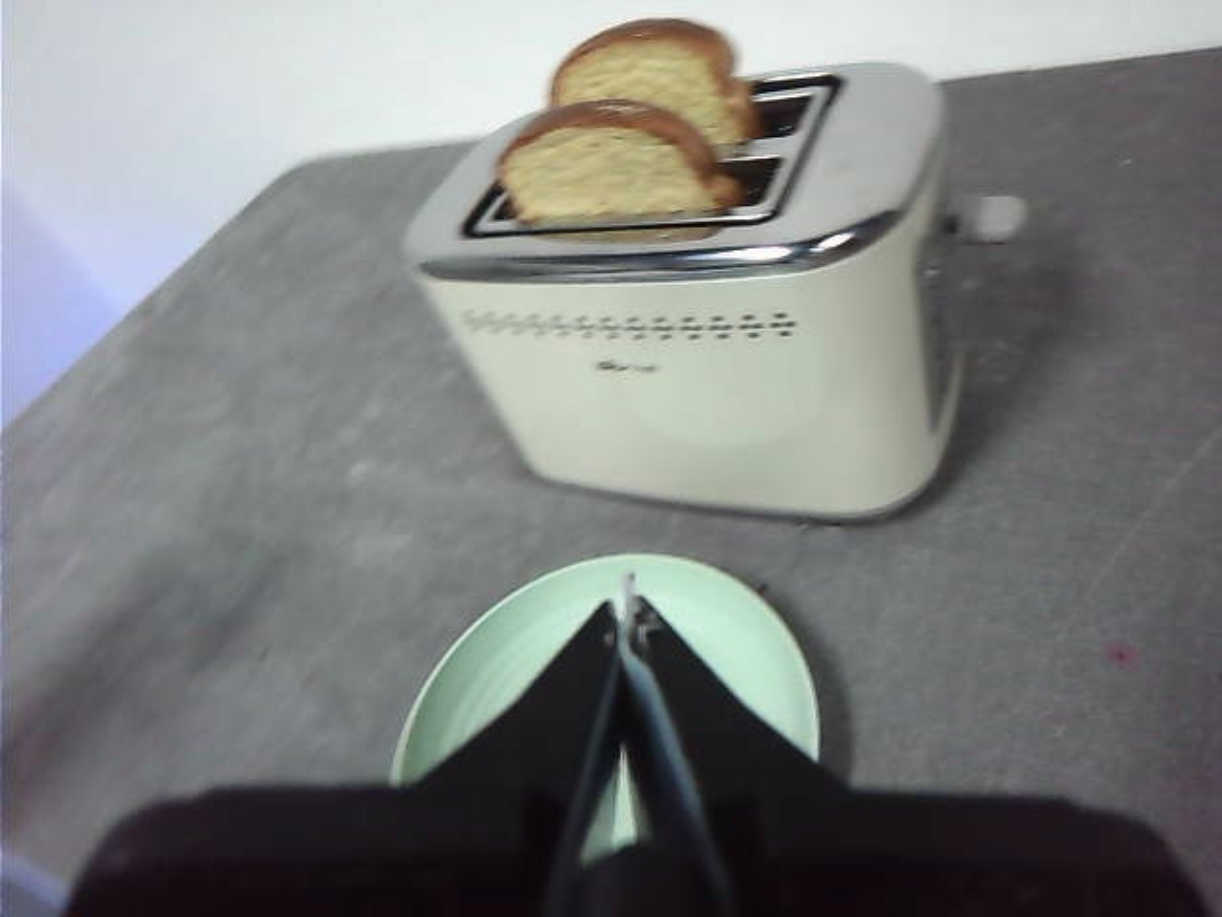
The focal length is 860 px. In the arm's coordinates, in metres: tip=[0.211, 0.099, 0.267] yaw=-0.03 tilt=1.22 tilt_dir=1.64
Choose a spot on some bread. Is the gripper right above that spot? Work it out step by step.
Bread: at (611, 170)
Spot straight below the gripper: below the image
Offset right in the image ~ -0.019 m
Offset up in the image ~ 0.272 m
Image right, in the arm's axes = (cos(yaw), sin(yaw)) = (cos(-0.03), sin(-0.03)) = (1.000, -0.030)
Image up, in the arm's axes = (-sin(yaw), cos(yaw)) = (0.030, 1.000)
Move = offset right * image right + offset up * image up = -0.019 * (1.000, -0.030) + 0.272 * (0.030, 1.000) = (-0.011, 0.273) m
New position = tip + move = (0.211, 0.099) + (-0.011, 0.273) = (0.200, 0.372) m
Distance to move = sqrt((-0.011)**2 + 0.273**2) = 0.273 m
Lined up (within 0.02 m)? 0.273 >= 0.02, so no
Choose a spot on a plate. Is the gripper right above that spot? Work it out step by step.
Plate: at (736, 640)
Spot straight below the gripper: below the image
Offset right in the image ~ -0.009 m
Offset up in the image ~ 0.166 m
Image right, in the arm's axes = (cos(yaw), sin(yaw)) = (cos(-0.03), sin(-0.03)) = (1.000, -0.030)
Image up, in the arm's axes = (-sin(yaw), cos(yaw)) = (0.030, 1.000)
Move = offset right * image right + offset up * image up = -0.009 * (1.000, -0.030) + 0.166 * (0.030, 1.000) = (-0.004, 0.166) m
New position = tip + move = (0.211, 0.099) + (-0.004, 0.166) = (0.207, 0.265) m
Distance to move = sqrt((-0.004)**2 + 0.166**2) = 0.166 m
Lined up (within 0.02 m)? 0.166 >= 0.02, so no
